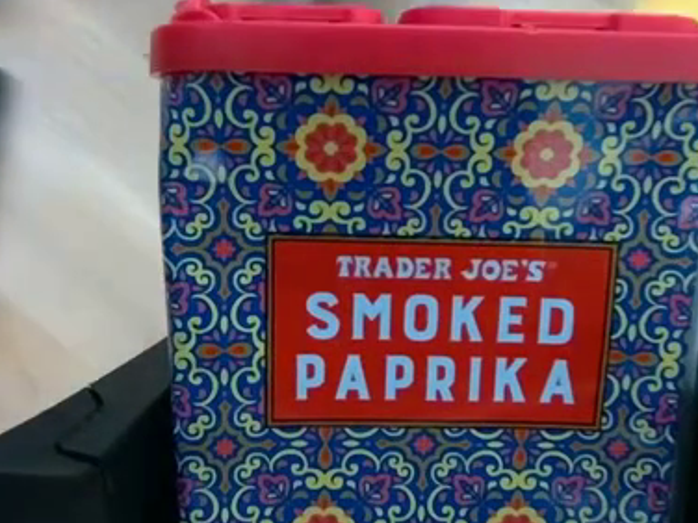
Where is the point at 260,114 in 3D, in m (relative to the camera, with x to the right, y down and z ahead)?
(-0.009, -0.015, 0.060)

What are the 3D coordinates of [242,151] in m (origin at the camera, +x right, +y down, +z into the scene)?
(-0.011, -0.011, 0.061)

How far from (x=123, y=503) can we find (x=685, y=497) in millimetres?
61

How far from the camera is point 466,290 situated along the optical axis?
6.3 centimetres

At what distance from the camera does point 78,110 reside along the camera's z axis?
197 millimetres

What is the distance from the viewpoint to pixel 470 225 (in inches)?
2.42

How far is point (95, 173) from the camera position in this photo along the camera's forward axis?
19.5 centimetres

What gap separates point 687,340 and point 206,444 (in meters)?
0.052

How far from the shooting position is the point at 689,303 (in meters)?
0.063

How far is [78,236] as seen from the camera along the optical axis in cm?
19.2

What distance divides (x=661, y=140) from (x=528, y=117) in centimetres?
1.4

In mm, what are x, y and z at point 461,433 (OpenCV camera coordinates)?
(12, 18, 65)

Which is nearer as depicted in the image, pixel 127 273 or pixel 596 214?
pixel 596 214

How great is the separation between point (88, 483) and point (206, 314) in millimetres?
19

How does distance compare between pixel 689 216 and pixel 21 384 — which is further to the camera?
pixel 21 384

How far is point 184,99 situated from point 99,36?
6.55 inches

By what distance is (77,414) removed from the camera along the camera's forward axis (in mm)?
69

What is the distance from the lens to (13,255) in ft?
0.624

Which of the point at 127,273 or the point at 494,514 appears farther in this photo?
the point at 127,273

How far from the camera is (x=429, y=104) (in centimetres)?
6.0
